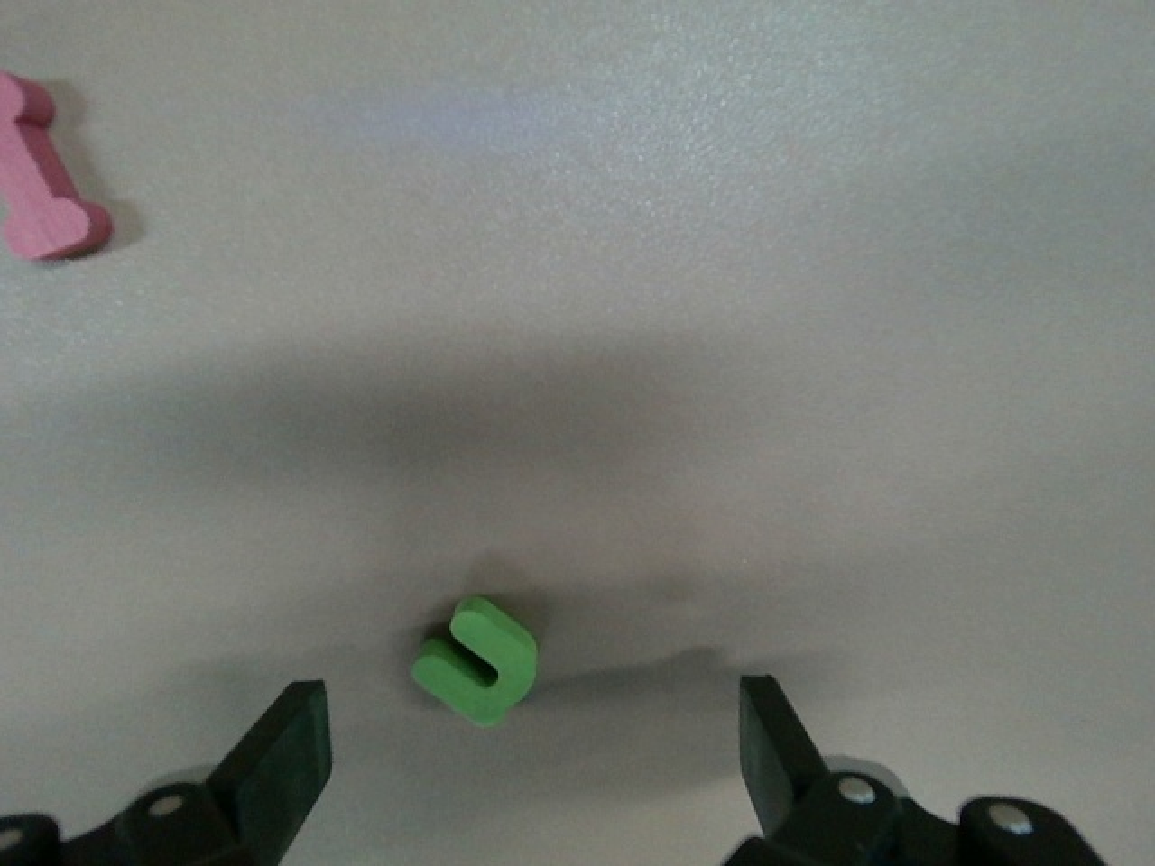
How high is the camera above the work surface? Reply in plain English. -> The camera is 0.147 m above the work surface.
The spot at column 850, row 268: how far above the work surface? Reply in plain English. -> Relative to the work surface, the height of the spot at column 850, row 268 is 0.000 m.
